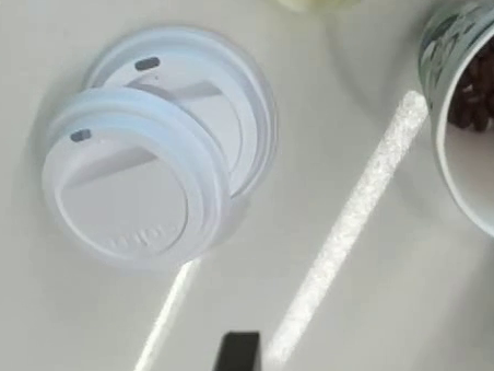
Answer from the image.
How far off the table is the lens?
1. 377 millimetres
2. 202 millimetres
1.
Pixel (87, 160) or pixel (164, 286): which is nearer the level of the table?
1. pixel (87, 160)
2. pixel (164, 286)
2.
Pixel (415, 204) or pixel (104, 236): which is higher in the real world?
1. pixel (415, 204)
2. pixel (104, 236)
2.
